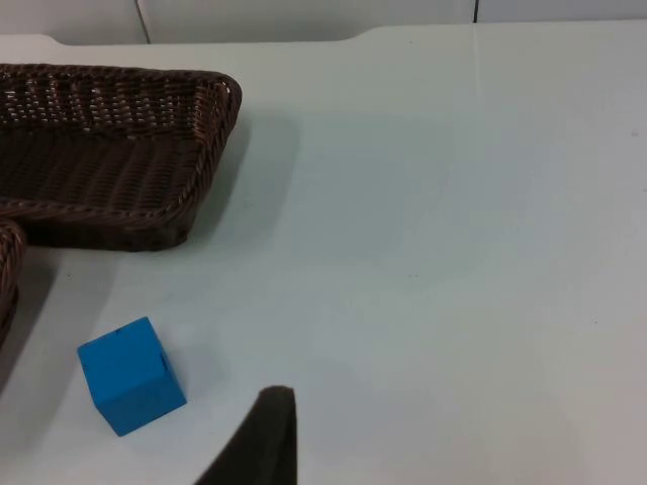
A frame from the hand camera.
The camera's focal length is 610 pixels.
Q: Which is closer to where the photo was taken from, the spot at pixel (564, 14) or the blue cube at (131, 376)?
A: blue cube at (131, 376)
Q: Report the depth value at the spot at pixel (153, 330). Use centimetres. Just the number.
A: 41.2
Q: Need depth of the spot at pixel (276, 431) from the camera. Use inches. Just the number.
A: 3.7
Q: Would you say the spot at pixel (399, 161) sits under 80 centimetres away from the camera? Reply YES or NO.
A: YES
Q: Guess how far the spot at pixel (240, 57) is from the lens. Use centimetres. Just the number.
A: 70.2
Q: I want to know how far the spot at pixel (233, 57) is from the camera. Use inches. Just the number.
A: 27.7
